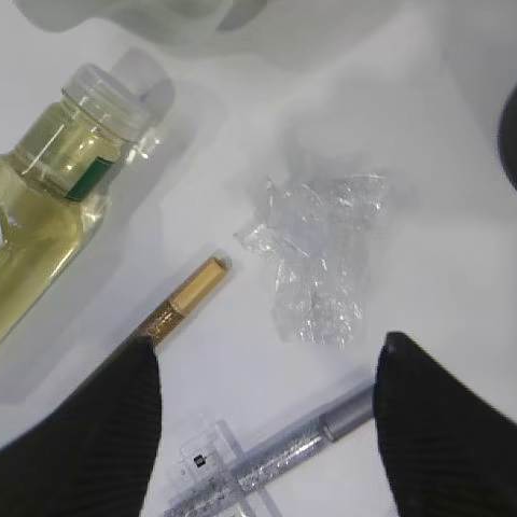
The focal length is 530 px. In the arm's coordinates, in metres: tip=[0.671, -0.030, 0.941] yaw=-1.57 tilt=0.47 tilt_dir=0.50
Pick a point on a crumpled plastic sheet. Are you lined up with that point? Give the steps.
Crumpled plastic sheet: pixel (319, 264)
Where the gripper would land: (329, 282)
Offset right in the picture ≈ -0.005 m
Offset up in the picture ≈ 0.009 m
Picture right, in the arm's axes = (cos(yaw), sin(yaw)) = (cos(-1.57), sin(-1.57)) = (0.001, -1.000)
Picture up, in the arm's axes = (-sin(yaw), cos(yaw)) = (1.000, 0.001)
Move = offset right * picture right + offset up * picture up = -0.005 * (0.001, -1.000) + 0.009 * (1.000, 0.001) = (0.009, 0.005) m
Target = tip + move = (0.671, -0.030) + (0.009, 0.005) = (0.680, -0.025) m
Distance to move = sqrt(0.009^2 + 0.005^2) = 0.010 m
Lined up (within 0.02 m)? 0.010 < 0.02, so yes
